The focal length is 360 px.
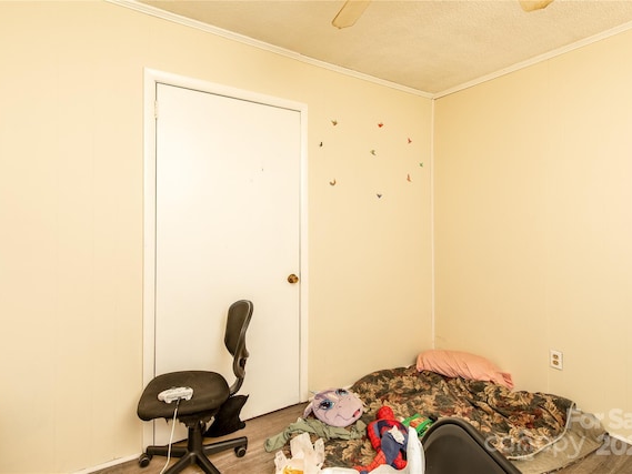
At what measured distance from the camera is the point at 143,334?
2056 mm

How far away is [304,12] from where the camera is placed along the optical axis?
2018mm

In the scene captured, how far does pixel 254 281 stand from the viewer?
94.8 inches

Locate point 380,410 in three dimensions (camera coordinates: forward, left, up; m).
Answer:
(2.32, -0.42, -1.12)

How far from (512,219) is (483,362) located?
112 cm

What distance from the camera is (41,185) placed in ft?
5.96

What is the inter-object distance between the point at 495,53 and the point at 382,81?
2.81 ft

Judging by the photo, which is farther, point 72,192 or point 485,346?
point 485,346

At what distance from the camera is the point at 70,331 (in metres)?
1.88

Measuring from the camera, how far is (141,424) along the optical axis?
2.05 meters

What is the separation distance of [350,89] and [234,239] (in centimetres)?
149

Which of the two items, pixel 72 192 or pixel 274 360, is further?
pixel 274 360

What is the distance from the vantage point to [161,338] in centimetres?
211

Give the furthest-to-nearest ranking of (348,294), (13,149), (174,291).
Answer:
(348,294), (174,291), (13,149)

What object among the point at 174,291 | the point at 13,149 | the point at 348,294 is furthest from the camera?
the point at 348,294

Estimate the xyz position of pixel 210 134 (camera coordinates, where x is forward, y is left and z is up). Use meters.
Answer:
(2.24, 0.65, 0.63)

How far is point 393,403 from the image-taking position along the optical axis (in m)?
2.48

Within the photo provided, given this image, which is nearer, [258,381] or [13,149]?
[13,149]

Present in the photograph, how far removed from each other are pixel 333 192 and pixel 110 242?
59.4 inches

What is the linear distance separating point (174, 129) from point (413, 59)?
5.64 feet

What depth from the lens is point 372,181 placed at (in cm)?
293

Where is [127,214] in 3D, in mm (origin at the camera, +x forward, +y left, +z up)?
(2016, 1041, 123)

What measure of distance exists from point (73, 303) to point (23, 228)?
1.43 ft
